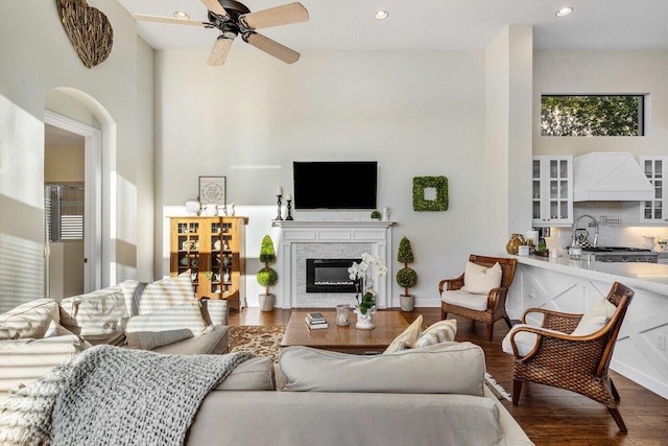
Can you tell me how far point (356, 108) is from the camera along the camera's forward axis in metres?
5.33

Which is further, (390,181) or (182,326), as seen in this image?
(390,181)

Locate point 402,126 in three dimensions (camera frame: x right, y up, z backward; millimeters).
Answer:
(1045, 1468, -5332)

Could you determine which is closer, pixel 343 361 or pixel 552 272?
pixel 343 361

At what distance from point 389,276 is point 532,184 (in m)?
2.38

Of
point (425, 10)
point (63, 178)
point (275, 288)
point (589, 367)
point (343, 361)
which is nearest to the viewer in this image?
point (343, 361)

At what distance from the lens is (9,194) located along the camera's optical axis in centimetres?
269

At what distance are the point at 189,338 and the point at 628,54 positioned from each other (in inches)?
276

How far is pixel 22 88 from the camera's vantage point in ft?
9.18

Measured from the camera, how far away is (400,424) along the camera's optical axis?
1161 mm

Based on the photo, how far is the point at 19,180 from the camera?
2766 mm

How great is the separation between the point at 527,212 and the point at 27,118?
5440 millimetres

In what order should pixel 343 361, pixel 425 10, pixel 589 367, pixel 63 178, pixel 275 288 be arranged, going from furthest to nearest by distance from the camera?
1. pixel 275 288
2. pixel 425 10
3. pixel 63 178
4. pixel 589 367
5. pixel 343 361

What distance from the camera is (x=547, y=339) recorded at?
7.92 feet

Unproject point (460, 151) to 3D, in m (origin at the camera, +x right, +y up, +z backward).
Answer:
(1.94, 1.08, -5.33)

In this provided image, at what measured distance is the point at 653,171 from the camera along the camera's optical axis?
5.02 m

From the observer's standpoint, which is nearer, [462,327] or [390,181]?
[462,327]

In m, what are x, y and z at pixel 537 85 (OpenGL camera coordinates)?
(3.07, 2.08, -5.28)

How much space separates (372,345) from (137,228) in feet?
12.2

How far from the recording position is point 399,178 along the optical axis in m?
5.35

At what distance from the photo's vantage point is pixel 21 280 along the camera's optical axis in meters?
2.80

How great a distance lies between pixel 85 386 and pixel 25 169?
2515 mm

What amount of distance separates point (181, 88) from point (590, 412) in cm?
601
